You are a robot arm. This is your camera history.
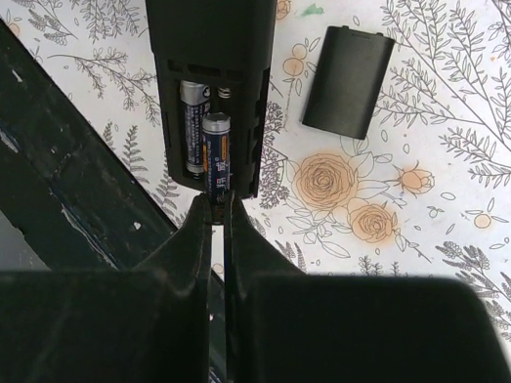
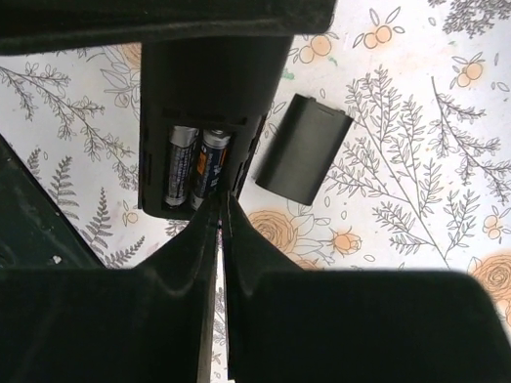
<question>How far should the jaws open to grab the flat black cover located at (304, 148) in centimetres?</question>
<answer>Probably around 4.0 cm.</answer>
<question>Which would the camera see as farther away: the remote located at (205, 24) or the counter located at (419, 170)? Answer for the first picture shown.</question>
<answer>I think the counter.</answer>
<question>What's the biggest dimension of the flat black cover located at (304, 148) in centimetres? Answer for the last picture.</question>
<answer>That's around 6.2 cm.</answer>
